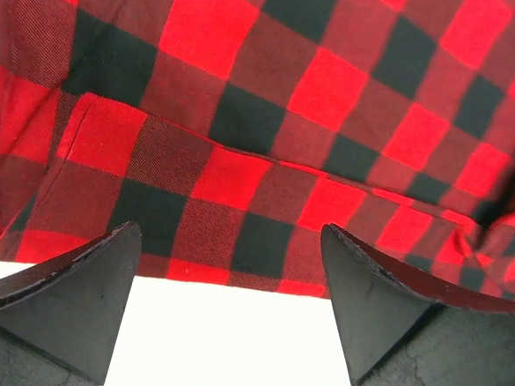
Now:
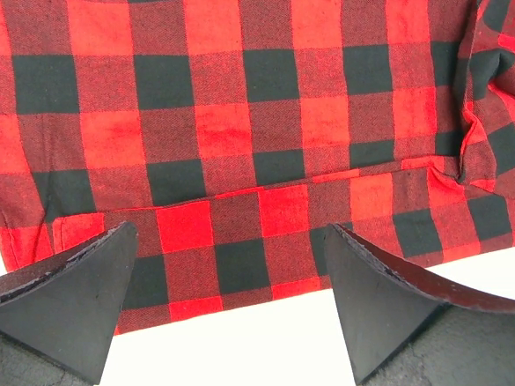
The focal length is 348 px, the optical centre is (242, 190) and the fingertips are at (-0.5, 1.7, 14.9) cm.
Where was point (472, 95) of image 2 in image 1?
out of view
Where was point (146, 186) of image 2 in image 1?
[212, 109]
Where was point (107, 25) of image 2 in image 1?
out of view
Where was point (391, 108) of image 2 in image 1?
[468, 156]
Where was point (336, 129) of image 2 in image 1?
[420, 151]
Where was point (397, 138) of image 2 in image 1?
[453, 186]
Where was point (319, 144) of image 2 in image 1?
[396, 158]
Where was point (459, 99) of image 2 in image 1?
out of view
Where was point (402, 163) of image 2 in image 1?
[444, 212]
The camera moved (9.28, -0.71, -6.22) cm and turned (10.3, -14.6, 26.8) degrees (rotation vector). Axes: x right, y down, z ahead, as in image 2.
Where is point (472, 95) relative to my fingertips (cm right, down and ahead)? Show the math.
In image 1: out of view, so can't triangulate
Estimated depth ~ 28.5 cm
Right of the camera ~ 19.1 cm
Down from the camera ~ -7.9 cm
Offset = (right, down, depth) - fingertips = (19.1, -7.9, 28.5) - (-0.5, 1.7, 14.9) = (19.6, -9.6, 13.6) cm
Between the fingers? no
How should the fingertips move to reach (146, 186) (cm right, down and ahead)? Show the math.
In image 1: (212, 109)
Lens distortion: small
Corrected for the turn = (212, 109) rotated by (-10.3, 14.6, -26.8) degrees = (279, 172)
Shift in x = 279 - 146 = 133 px
Pixels from centre = 279 - 242 = 37 px
Depth = (focal length * move right - pixels from centre * move ahead) / shift = (348 * 9.28 - 37 * (-6.22)) / 133 = (3229.44 - (-230.14)) / 133 = 3459.58 / 133 = 26.0 cm
Right of the camera = (x - centre x) * depth / focal length = (146 - 242) * 26.0 / 348 = -7.2 cm
Down from the camera = (y - centre y) * depth / focal length = (186 - 190) * 26.0 / 348 = -0.3 cm
Offset = (right, down, depth) - fingertips = (-7.2, -0.3, 26.0) - (-0.5, 1.7, 14.9) = (-6.7, -2.0, 11.1) cm
Between the fingers? no
